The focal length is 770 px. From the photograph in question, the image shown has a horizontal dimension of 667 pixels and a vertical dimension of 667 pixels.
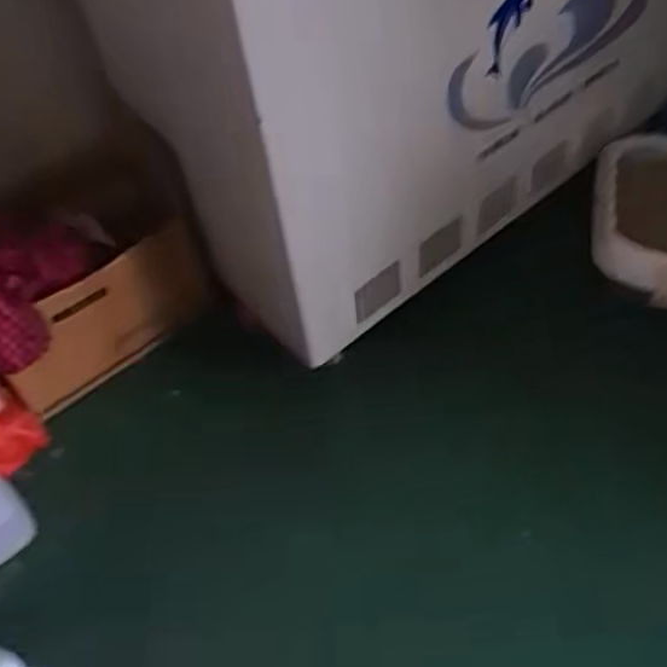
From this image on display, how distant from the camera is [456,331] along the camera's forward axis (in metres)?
1.480

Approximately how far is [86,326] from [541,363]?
816 millimetres

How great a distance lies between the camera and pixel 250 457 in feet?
5.073

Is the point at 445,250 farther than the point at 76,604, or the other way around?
the point at 445,250

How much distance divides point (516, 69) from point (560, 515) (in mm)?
784

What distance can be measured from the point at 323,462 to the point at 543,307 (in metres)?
0.512

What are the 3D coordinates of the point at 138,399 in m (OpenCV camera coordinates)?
(-0.371, 0.120, 1.579)

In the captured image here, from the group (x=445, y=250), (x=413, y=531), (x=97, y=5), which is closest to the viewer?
(x=97, y=5)

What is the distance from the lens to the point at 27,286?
134.9 centimetres

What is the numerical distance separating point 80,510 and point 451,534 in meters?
0.634

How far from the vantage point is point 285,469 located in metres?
1.495

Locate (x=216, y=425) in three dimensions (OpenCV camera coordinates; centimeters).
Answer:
(-21.9, 17.2, 156.6)

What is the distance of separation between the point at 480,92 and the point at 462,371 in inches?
20.39

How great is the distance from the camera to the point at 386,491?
1.413m

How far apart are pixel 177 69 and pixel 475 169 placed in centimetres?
56.9

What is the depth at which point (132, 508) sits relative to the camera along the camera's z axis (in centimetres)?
143.7

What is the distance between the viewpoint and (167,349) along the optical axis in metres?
1.565

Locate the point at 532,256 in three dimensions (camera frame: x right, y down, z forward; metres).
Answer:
(0.400, -0.153, 1.503)

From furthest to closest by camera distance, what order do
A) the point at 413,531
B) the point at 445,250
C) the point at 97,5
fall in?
the point at 445,250 → the point at 413,531 → the point at 97,5

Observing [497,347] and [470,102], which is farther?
[497,347]

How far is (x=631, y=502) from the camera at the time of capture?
1.321m

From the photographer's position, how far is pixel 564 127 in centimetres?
153.5
